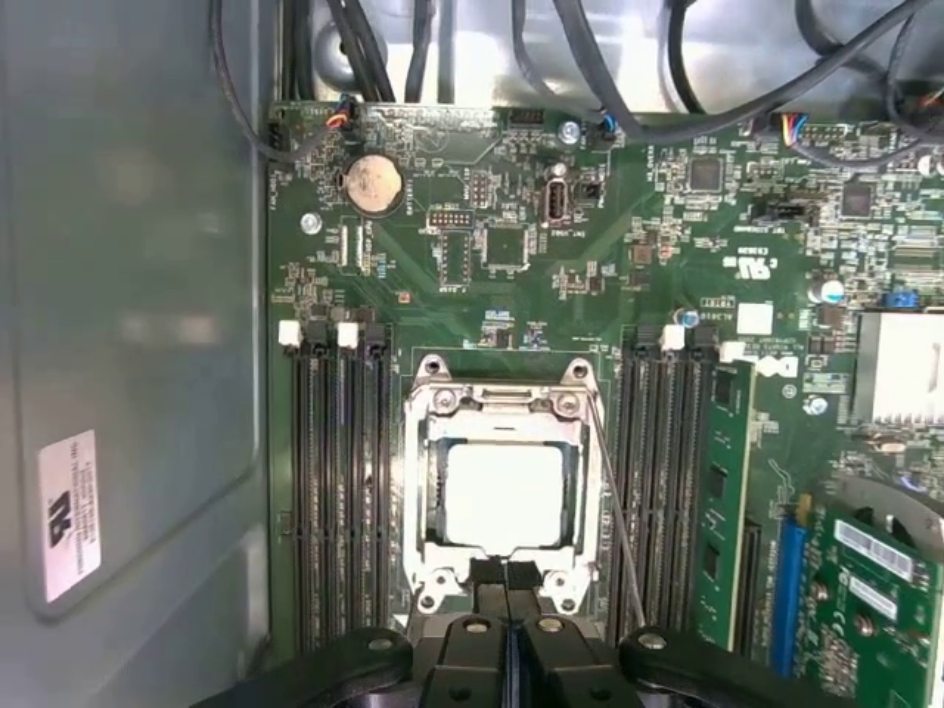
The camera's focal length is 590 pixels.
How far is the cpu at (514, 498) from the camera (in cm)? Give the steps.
True size ≈ 4.6 cm
Edges: (443, 496), (563, 500)
Size in pixels = √((563 − 443)² + (500 − 496)²) = 120 px
Distance from the camera = focal length × true size / size in pixels = 590 × 4.6 / 120 = 22.6 cm
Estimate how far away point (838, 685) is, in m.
0.200
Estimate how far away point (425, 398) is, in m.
0.224
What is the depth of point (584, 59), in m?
0.163
